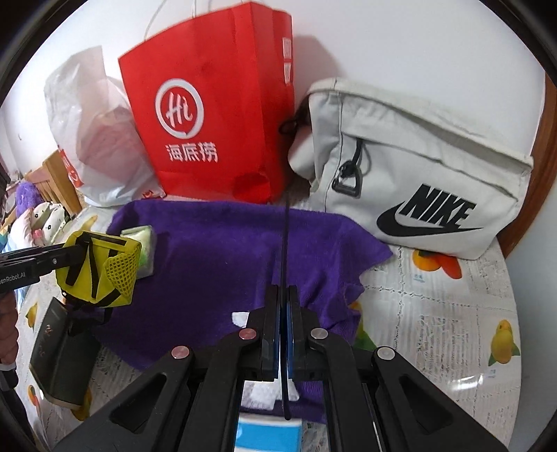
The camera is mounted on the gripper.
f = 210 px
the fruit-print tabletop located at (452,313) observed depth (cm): 18.1
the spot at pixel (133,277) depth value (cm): 15.2
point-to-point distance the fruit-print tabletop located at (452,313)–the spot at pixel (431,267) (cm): 6.8
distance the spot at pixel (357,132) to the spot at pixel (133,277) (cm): 25.1
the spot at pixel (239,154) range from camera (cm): 24.3
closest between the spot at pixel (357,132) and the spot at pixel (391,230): spot at pixel (357,132)
